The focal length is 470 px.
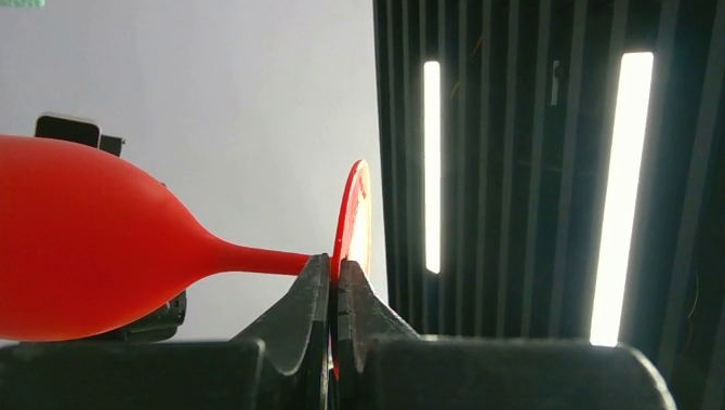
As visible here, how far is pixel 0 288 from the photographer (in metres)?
0.138

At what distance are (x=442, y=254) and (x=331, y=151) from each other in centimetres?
192.3

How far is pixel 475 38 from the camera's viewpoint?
220.5 cm

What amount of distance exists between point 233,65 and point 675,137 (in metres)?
1.500

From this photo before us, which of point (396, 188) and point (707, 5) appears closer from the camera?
point (707, 5)

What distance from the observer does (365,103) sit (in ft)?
2.987

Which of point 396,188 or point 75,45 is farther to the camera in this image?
point 396,188

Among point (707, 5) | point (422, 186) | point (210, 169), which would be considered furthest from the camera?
point (422, 186)

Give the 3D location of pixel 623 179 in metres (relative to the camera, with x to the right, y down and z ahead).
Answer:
(0.919, -0.092, 1.688)

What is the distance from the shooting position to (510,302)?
2338mm

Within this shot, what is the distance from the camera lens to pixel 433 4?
7.842 ft

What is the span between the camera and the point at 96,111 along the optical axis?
668 millimetres

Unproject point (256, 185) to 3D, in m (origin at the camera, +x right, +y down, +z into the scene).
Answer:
(-0.189, -0.035, 0.825)

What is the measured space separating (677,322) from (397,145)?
169.3 cm

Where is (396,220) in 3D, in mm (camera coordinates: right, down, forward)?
(214, 97, 3028)

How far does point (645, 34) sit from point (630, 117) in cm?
28.3

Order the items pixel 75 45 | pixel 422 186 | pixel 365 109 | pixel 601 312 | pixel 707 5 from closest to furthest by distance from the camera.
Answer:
pixel 75 45
pixel 365 109
pixel 707 5
pixel 601 312
pixel 422 186

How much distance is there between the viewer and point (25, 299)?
14.0 cm

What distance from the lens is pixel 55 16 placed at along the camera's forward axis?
620 mm

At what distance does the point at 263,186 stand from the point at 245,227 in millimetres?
81

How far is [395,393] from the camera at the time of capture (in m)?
0.032

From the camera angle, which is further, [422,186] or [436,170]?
[422,186]

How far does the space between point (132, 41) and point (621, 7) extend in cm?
158.3
